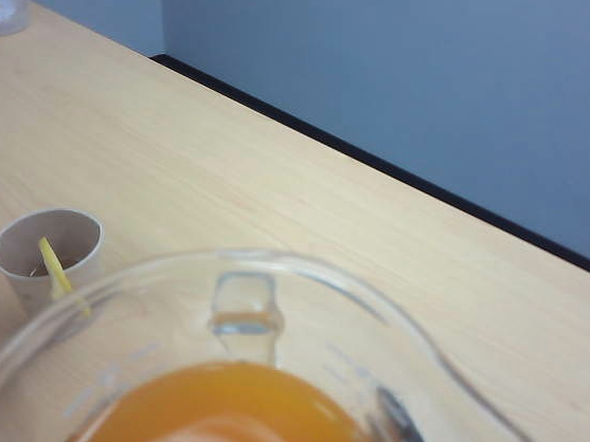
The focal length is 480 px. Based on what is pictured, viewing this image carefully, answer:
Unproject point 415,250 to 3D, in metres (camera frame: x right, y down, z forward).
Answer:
(0.137, 0.033, 0.547)

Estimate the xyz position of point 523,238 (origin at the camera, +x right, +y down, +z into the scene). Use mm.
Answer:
(837, 64, 1766)

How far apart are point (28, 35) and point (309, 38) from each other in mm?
1230

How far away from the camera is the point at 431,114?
1.740 metres

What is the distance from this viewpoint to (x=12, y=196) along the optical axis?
534mm

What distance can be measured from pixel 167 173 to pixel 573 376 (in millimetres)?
485

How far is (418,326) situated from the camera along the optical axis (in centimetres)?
46.0

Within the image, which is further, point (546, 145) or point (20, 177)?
point (546, 145)

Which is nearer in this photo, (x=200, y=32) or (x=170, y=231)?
(x=170, y=231)

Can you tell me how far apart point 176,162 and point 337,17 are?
1378 mm

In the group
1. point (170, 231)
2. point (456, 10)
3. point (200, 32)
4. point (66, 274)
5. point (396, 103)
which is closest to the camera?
point (66, 274)

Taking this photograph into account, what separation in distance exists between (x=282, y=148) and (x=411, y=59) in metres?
1.180

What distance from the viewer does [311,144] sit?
697 millimetres

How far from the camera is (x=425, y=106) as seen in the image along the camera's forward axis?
68.52 inches

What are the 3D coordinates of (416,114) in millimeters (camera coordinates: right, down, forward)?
(450, -394, 1777)

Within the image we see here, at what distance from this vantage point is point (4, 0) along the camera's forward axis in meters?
0.829

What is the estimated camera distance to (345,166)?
0.663 metres

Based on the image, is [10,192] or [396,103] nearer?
[10,192]

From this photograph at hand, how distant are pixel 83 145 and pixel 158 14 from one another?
2.022m

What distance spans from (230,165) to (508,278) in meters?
0.362

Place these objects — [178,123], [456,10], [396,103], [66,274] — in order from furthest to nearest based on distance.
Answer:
[396,103], [456,10], [178,123], [66,274]

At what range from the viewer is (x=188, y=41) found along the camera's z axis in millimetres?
2377

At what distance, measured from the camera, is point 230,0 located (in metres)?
2.071
